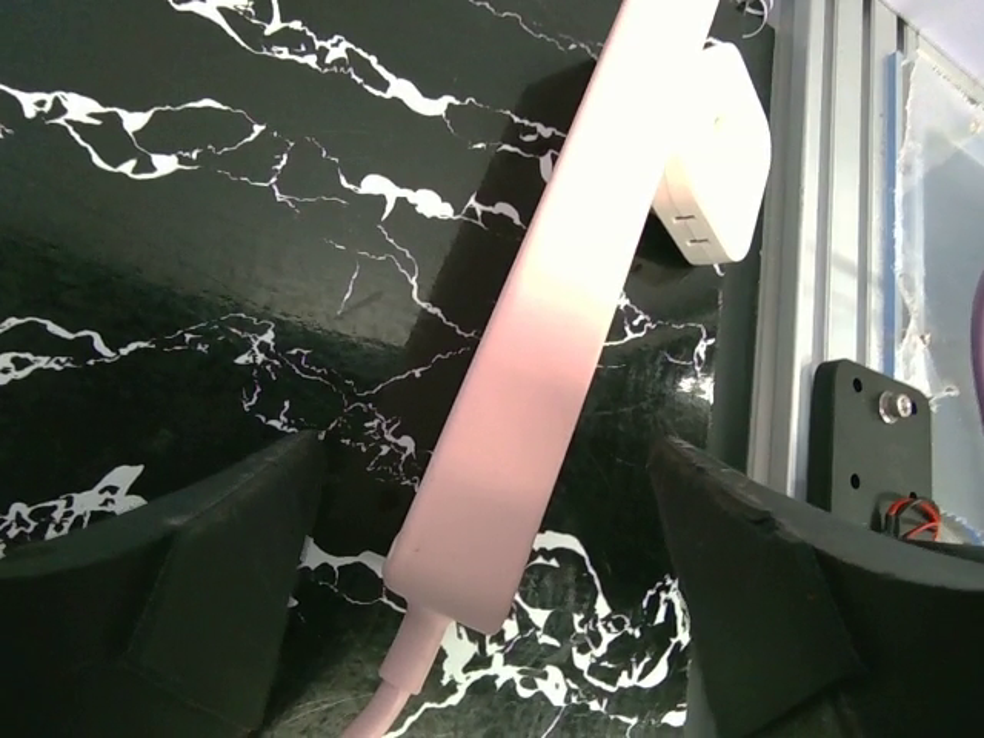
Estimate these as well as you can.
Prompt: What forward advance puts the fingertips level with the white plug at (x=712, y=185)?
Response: 9.6 centimetres

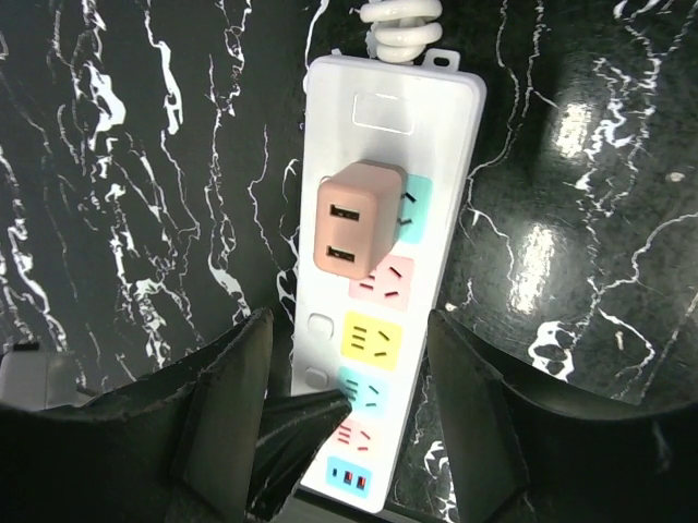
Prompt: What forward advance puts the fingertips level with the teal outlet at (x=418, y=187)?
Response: 7.4 centimetres

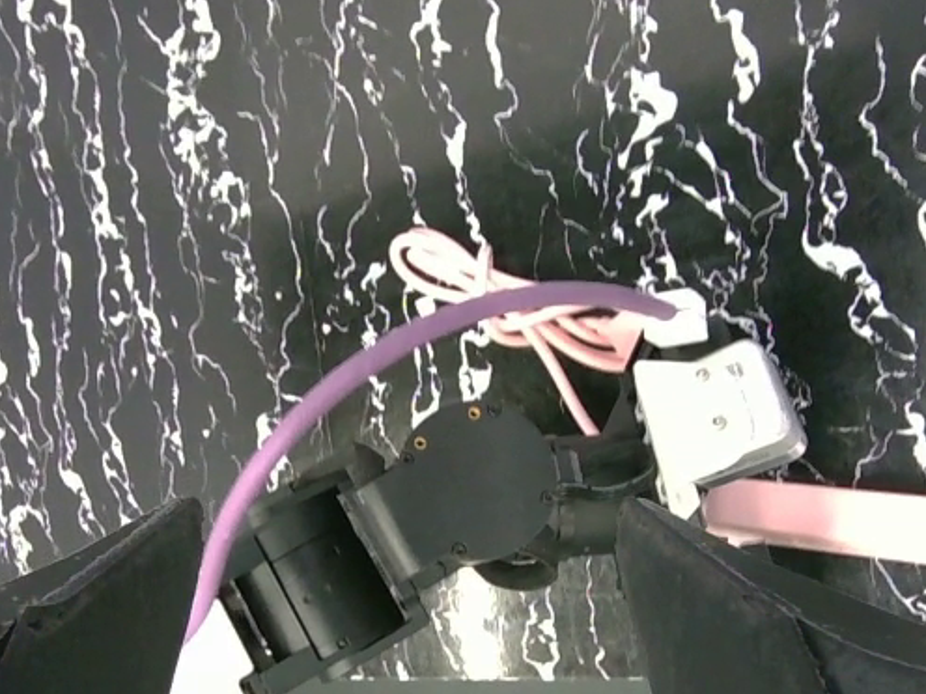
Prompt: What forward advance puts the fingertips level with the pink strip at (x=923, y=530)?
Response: 10.7 centimetres

